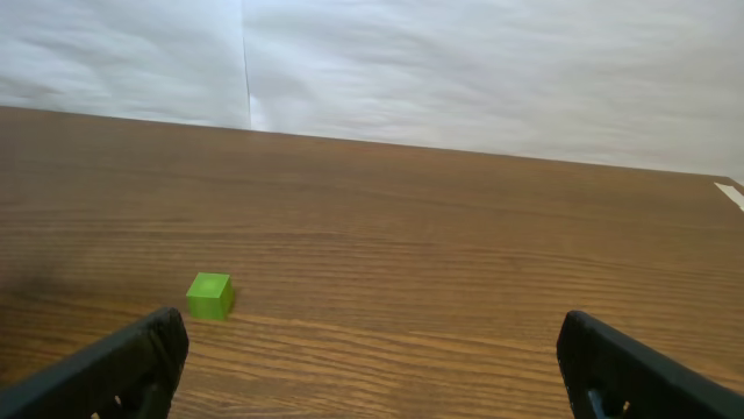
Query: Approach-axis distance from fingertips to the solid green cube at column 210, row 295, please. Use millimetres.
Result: I'd say 155 mm.
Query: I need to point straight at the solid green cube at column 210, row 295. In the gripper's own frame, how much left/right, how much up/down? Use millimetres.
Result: Move the gripper 128 mm to the left and 123 mm down.
